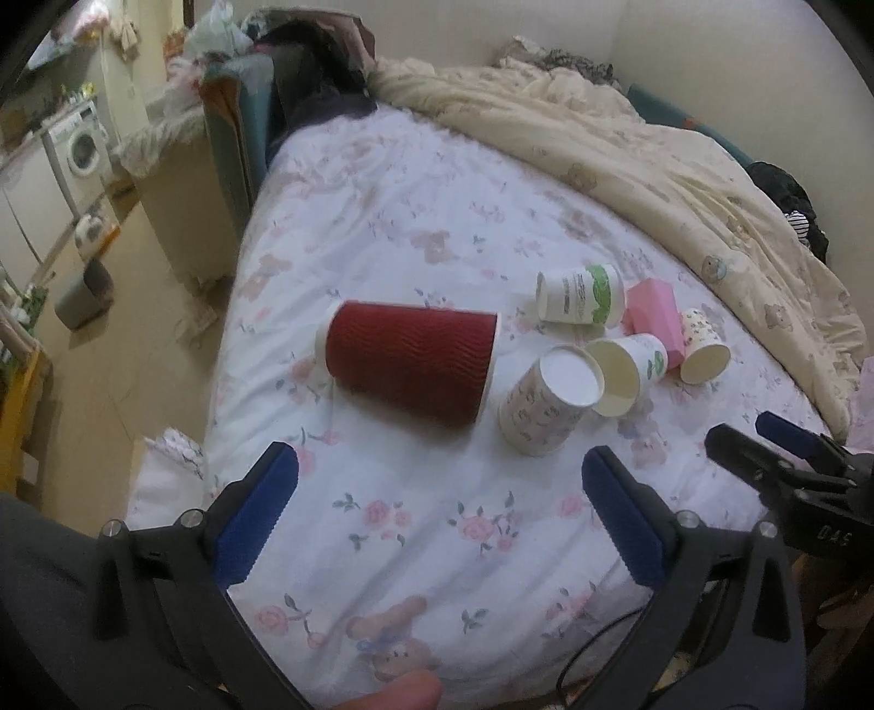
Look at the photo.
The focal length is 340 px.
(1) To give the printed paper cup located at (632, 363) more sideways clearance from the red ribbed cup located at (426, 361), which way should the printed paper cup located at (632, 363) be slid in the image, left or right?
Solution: right
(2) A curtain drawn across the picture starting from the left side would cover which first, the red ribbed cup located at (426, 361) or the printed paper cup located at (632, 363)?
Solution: the red ribbed cup
